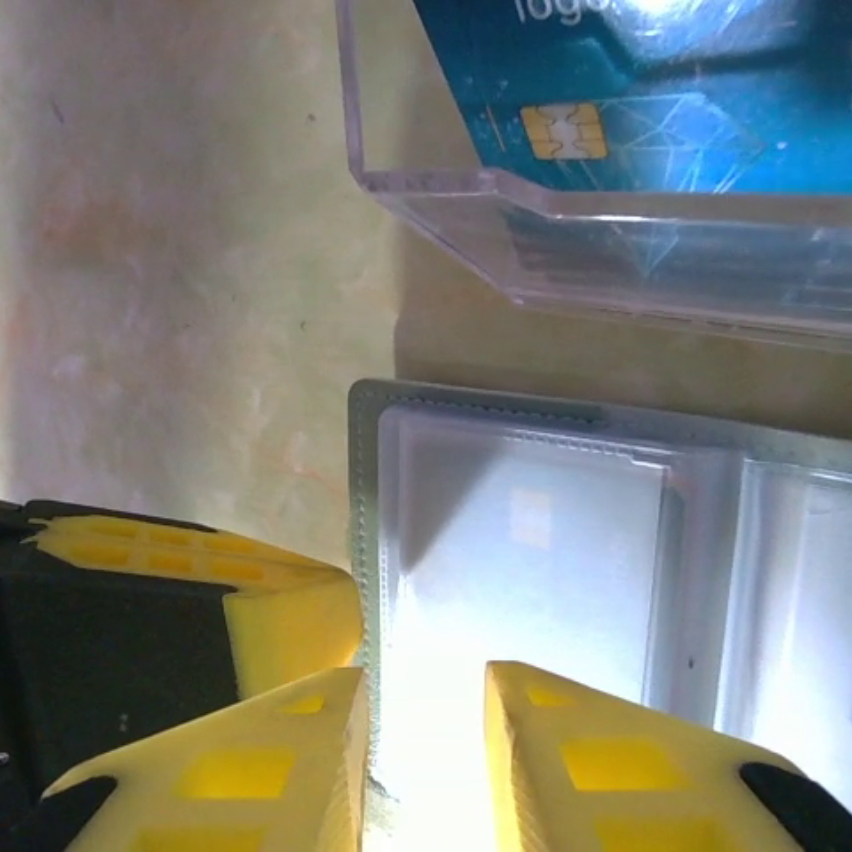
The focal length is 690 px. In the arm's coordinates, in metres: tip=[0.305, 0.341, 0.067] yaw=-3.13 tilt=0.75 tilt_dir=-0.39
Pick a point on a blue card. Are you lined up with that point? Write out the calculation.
Blue card: at (675, 89)
Going straight down, the gripper lands at: (570, 603)
Offset right in the picture: about 0.025 m
Offset up in the picture: about 0.076 m
Picture right, in the arm's axes = (cos(yaw), sin(yaw)) = (cos(-3.13), sin(-3.13)) = (-1.000, -0.012)
Picture up, in the arm's axes = (-sin(yaw), cos(yaw)) = (0.012, -1.000)
Move = offset right * picture right + offset up * picture up = 0.025 * (-1.000, -0.012) + 0.076 * (0.012, -1.000) = (-0.024, -0.076) m
Target = tip + move = (0.305, 0.341) + (-0.024, -0.076) = (0.281, 0.265) m
Distance to move = sqrt((-0.024)^2 + (-0.076)^2) = 0.080 m
Lined up (within 0.02 m)? 0.080 >= 0.02, so no
